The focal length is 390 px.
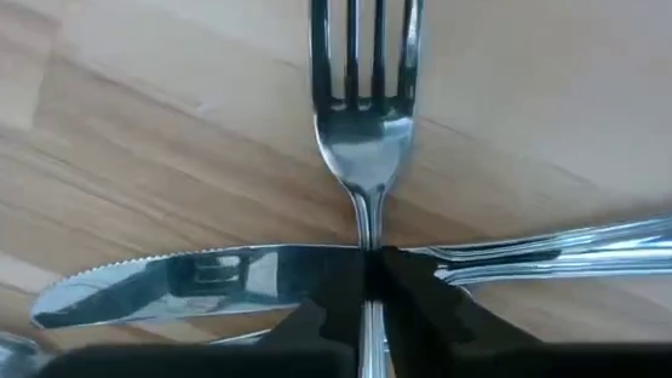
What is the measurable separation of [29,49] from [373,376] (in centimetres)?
12.0

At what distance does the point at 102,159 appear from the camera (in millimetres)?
99

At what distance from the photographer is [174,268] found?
0.104 meters

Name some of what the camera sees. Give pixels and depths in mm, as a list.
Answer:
- knife (213, 280): 106 mm
- fork (365, 124): 101 mm

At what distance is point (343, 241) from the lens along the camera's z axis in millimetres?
107

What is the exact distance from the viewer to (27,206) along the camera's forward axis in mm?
100

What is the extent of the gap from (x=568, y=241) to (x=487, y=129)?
1.50 inches

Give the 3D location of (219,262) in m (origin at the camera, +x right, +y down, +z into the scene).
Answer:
(-0.031, 0.020, 0.105)

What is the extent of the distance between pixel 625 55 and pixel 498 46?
0.104 ft

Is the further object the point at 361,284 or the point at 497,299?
the point at 497,299

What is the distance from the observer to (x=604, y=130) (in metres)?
0.098

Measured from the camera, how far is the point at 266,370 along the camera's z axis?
0.033 metres

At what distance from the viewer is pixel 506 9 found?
0.310ft

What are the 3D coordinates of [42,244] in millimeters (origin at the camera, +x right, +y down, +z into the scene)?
(-76, 14, 102)

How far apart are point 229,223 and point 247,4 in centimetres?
5.4

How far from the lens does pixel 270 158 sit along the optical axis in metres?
0.100
